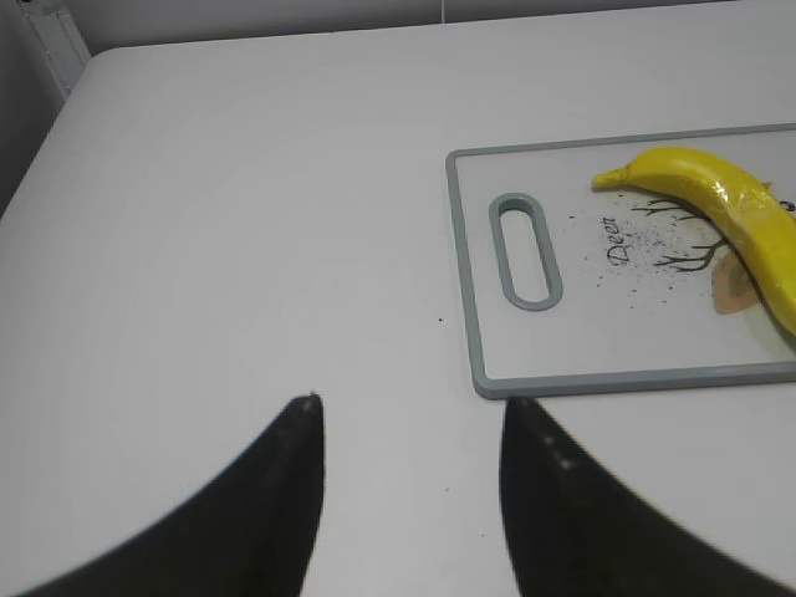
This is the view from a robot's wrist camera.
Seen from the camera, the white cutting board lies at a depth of 39.4 cm.
